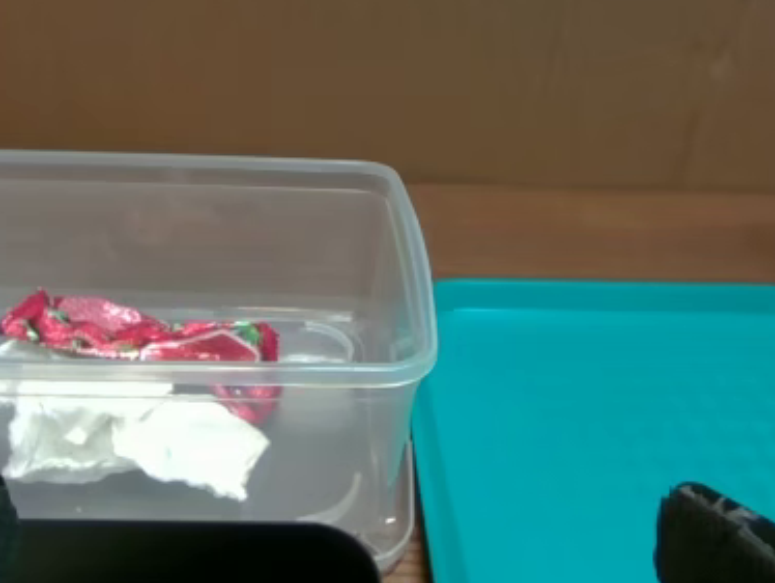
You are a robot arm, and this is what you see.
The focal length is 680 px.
The lateral correction needed for the red shiny wrapper is to the left.
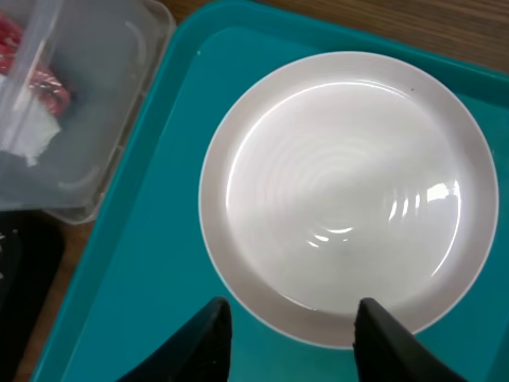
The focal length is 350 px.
The lateral correction needed for the white bowl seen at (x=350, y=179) is to the right.
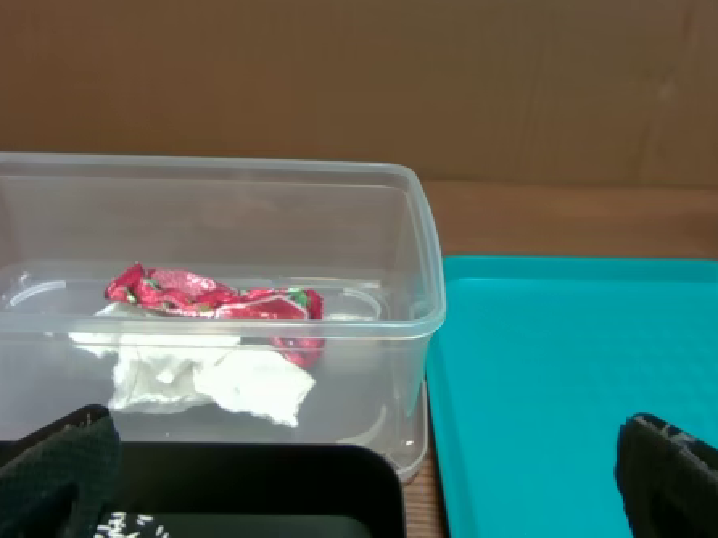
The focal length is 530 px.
The lateral correction needed for the red shiny wrapper is to the left.
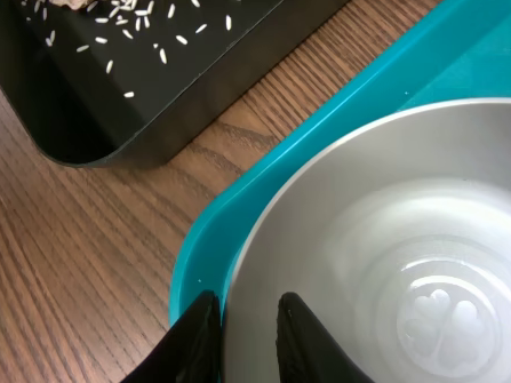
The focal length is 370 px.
The lateral correction needed for the shallow black rectangular plastic tray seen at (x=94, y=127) is to the left.
